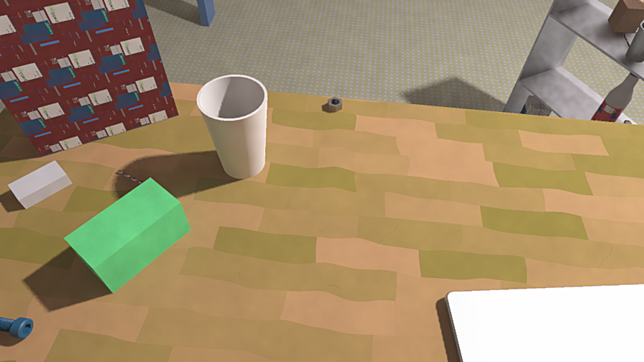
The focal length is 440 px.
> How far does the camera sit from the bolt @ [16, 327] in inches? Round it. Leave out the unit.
16
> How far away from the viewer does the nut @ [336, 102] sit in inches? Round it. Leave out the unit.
25
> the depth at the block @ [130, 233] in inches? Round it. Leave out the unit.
17
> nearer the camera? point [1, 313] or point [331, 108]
point [1, 313]
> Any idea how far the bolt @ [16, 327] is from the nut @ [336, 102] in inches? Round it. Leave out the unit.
18
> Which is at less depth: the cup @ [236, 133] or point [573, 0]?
cup @ [236, 133]
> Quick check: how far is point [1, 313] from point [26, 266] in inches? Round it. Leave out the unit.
2
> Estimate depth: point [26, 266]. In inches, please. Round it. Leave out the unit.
18
